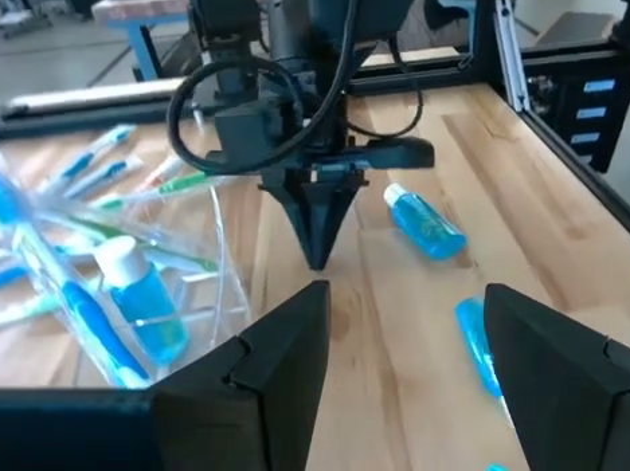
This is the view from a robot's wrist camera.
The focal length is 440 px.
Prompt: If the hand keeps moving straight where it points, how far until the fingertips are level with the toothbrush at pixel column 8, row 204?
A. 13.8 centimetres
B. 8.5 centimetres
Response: B. 8.5 centimetres

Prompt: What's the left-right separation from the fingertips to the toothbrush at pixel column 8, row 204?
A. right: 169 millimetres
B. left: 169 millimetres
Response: B. left: 169 millimetres

